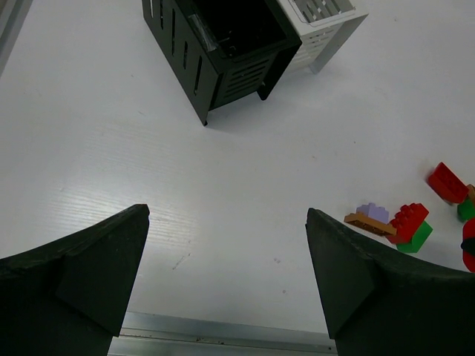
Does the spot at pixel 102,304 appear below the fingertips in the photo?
yes
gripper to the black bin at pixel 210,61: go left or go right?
left
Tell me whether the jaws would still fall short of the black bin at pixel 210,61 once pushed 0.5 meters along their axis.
no
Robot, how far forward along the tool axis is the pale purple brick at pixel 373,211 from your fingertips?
14.2 centimeters
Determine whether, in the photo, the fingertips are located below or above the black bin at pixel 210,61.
below
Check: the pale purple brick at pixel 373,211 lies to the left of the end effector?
no
